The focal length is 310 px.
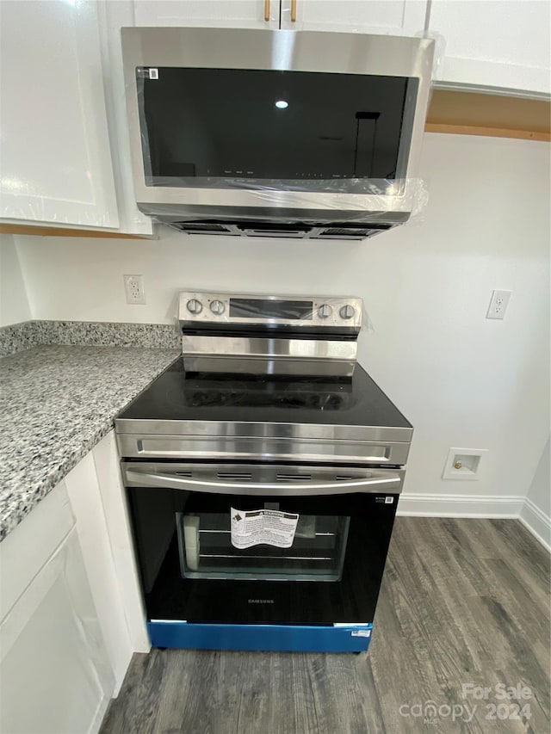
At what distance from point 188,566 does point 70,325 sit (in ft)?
3.47

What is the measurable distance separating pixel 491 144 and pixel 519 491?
5.44ft

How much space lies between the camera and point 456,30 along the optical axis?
2.60ft

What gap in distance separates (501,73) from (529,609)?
1.83m

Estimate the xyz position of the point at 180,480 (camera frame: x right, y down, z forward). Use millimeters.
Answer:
(-248, 296, 811)

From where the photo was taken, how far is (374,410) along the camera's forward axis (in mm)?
896

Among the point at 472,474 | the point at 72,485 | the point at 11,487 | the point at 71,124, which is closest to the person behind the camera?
the point at 11,487

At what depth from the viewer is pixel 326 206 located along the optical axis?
0.81m

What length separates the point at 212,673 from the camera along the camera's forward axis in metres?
1.00

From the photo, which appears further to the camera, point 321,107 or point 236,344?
point 236,344

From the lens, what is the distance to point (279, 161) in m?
0.79

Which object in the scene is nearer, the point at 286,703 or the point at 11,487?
the point at 11,487

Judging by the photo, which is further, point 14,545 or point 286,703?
point 286,703

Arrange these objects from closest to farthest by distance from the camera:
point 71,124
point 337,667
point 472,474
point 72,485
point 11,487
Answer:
point 11,487
point 72,485
point 71,124
point 337,667
point 472,474

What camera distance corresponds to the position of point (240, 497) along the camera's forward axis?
2.76 ft

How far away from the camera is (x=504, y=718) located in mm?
930

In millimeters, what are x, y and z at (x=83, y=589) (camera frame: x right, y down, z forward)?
(-451, 523, 733)

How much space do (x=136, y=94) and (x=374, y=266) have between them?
952 mm

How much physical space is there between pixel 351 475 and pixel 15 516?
2.28 ft

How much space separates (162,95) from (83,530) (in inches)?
41.5

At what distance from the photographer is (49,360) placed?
45.1 inches

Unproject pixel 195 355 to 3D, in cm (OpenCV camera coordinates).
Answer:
(-32, -5, 127)

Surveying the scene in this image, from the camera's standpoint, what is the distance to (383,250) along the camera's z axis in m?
1.28
